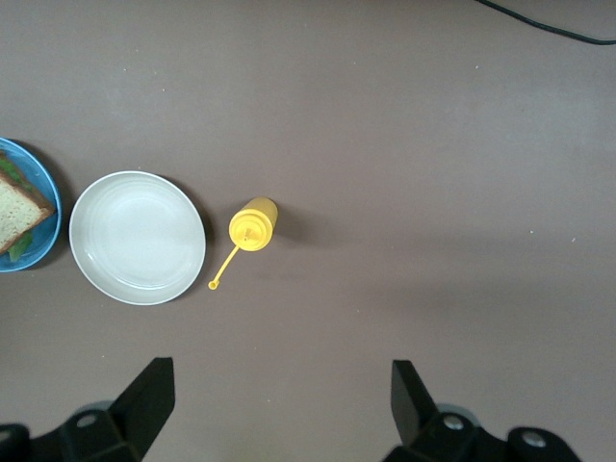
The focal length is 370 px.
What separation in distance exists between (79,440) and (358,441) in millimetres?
621

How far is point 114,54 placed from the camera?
50.6cm

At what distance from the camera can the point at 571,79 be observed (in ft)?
1.65

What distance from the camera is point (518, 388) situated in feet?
1.97

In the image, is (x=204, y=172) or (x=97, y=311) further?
(x=97, y=311)

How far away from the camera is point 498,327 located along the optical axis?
57.8cm

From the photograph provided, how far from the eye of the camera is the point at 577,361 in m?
0.59

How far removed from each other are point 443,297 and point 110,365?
54.4 centimetres

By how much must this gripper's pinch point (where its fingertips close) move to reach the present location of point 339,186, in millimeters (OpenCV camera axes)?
(52, -126, 373)

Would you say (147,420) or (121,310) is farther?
(121,310)

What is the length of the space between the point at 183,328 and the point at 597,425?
2.281 ft

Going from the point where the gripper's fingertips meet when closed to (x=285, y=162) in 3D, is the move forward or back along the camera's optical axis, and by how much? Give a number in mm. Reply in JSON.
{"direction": "forward", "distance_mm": 368}

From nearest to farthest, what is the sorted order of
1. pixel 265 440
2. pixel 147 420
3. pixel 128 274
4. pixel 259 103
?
pixel 147 420, pixel 259 103, pixel 128 274, pixel 265 440

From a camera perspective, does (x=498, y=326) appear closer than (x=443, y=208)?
No

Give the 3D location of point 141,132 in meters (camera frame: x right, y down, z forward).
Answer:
(-0.239, -0.143, 0.527)

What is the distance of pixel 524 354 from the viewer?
0.59 meters

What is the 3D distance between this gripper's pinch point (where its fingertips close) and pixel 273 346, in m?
0.45

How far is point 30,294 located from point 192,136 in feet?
1.19

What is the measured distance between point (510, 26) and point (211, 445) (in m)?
0.79

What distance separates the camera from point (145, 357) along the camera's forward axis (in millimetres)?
599

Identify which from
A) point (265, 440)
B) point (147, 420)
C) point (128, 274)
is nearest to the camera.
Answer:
point (147, 420)

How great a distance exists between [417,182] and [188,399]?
1.657ft

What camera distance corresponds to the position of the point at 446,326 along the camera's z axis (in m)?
0.58

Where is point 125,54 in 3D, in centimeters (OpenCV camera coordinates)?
(-25.3, -24.4, 50.6)

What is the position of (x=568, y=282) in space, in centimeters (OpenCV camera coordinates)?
(39.3, 7.6, 56.2)

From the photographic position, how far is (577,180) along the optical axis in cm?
53.1

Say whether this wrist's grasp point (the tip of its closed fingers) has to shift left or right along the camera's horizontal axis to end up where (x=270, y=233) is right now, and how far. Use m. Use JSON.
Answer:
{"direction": "left", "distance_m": 0.033}
